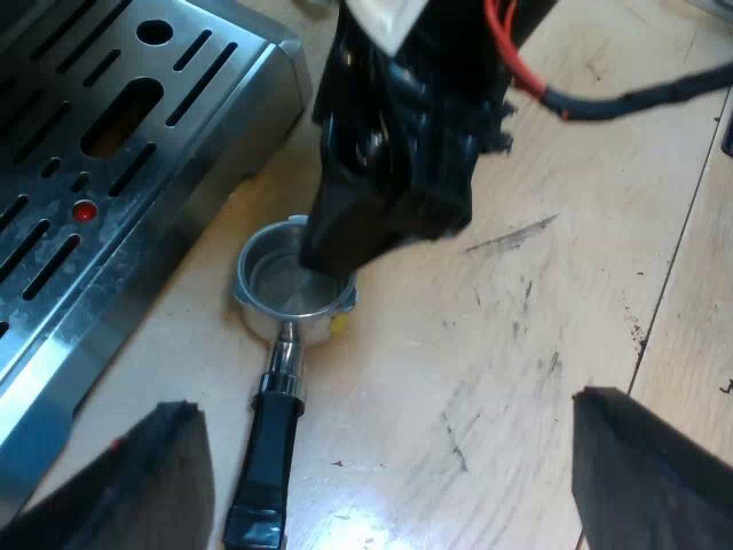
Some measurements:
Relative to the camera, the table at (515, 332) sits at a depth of 15.5 inches.
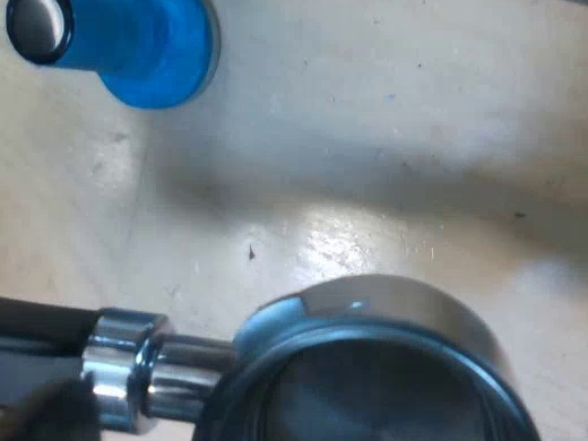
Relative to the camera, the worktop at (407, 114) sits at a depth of 9.5 inches.
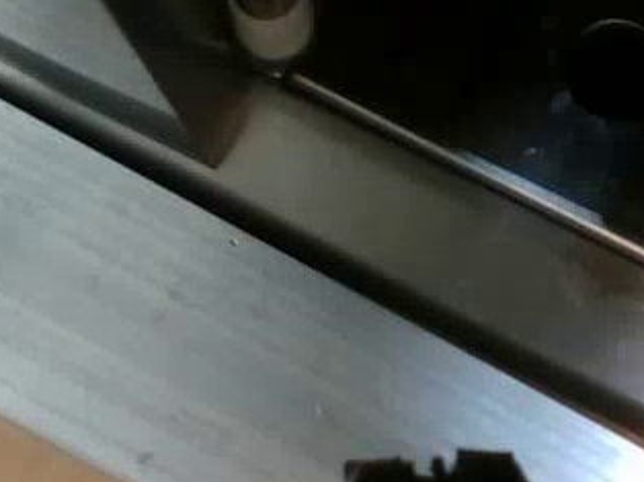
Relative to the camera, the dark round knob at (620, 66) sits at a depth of 8.8 inches.
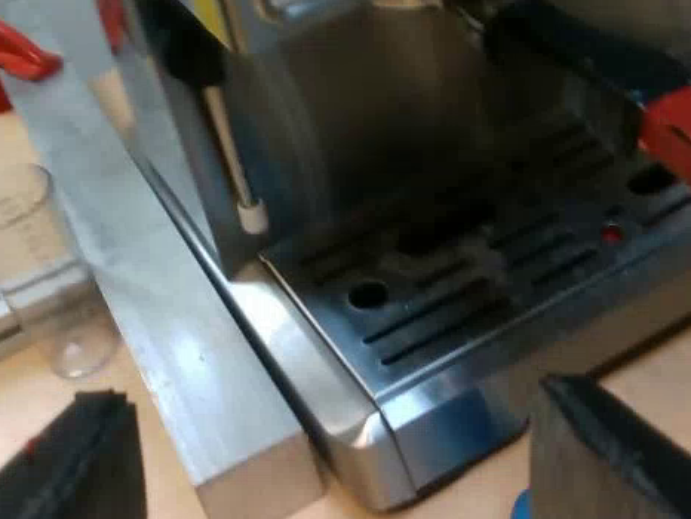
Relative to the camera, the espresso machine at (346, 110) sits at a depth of 16.8 inches.
